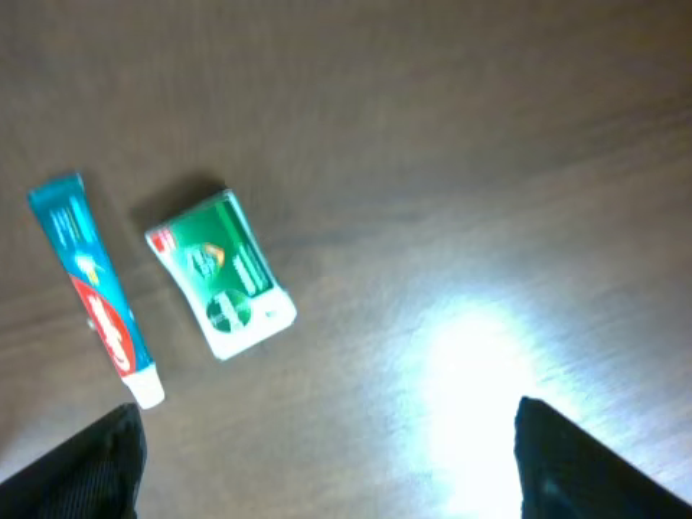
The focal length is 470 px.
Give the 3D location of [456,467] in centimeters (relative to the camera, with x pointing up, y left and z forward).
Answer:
(-15.8, -8.3, 36.0)

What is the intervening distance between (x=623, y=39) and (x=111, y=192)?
0.349 meters

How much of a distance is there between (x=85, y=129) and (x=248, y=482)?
0.257 metres

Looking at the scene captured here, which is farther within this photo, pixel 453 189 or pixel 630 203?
pixel 630 203

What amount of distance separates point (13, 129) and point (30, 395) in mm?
165

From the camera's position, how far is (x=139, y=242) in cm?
28.1

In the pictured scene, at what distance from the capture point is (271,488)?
33.1 centimetres

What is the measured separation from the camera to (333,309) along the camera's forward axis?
31.6 cm

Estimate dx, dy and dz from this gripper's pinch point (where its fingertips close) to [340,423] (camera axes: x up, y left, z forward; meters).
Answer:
(-0.082, -0.003, 0.238)

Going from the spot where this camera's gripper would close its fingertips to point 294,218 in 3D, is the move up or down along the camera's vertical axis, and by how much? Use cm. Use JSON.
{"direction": "up", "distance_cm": 6.1}

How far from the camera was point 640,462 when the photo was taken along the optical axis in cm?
39.7

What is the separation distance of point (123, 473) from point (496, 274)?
294 mm

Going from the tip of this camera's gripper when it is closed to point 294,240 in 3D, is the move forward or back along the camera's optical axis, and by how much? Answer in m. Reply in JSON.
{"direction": "forward", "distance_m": 0.207}

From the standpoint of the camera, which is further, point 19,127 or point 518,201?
point 518,201

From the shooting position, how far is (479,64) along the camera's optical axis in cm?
30.7

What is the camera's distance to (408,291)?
1.066 feet

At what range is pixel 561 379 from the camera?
1.198 feet

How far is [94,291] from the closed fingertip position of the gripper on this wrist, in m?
0.220

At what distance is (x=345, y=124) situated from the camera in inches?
11.63

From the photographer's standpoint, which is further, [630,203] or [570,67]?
[630,203]

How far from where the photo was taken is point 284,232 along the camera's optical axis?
299mm

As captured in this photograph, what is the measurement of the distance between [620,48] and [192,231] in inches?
12.08

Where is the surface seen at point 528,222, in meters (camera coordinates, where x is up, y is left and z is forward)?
(0.026, -0.126, 0.334)

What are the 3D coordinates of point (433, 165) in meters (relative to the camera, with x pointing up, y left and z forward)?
(0.062, -0.057, 0.312)

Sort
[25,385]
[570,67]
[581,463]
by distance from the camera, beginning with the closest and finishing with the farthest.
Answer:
[581,463]
[25,385]
[570,67]

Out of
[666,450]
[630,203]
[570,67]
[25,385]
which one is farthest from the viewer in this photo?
[666,450]

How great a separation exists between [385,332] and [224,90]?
18.9 cm
